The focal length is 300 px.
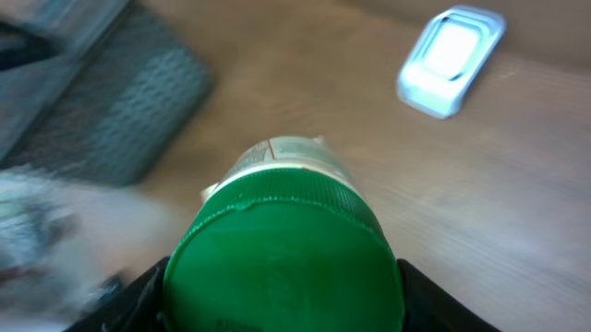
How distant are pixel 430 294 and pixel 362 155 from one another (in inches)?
17.50

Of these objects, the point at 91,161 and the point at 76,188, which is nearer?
the point at 91,161

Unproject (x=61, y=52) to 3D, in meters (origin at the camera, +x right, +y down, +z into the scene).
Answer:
(-0.341, -0.166, 0.437)

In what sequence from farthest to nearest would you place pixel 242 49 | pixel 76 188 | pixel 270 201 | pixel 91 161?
pixel 76 188
pixel 242 49
pixel 91 161
pixel 270 201

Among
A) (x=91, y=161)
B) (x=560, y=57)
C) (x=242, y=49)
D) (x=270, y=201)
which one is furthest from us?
(x=242, y=49)

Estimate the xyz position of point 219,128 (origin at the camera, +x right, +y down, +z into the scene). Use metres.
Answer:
(-0.164, -0.080, 0.671)

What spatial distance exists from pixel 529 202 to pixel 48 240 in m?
1.08

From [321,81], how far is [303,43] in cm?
11.9

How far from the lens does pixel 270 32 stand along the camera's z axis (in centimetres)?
71.0

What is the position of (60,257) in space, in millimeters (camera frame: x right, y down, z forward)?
(-598, 241, 763)

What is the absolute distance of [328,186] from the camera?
0.273ft

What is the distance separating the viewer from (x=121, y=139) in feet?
1.95

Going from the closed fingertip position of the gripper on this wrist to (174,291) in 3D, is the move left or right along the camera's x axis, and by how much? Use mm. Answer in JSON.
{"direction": "left", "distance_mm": 30}

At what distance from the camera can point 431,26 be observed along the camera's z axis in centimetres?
43.7

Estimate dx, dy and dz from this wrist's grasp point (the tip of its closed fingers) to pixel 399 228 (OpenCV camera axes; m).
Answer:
(0.157, 0.059, 0.345)

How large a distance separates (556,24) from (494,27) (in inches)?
3.34

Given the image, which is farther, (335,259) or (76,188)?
(76,188)

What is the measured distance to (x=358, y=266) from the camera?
0.07 m

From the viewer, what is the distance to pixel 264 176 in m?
0.08

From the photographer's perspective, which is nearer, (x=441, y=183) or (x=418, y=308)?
(x=418, y=308)

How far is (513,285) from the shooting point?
1.185ft

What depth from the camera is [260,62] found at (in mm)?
687

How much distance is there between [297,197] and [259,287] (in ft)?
0.08

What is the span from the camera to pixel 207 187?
2.056 ft

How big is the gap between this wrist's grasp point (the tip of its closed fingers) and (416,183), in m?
0.40

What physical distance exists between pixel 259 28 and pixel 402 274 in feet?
2.48

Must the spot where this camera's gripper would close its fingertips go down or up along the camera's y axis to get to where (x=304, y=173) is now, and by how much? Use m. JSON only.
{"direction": "up", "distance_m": 0.032}
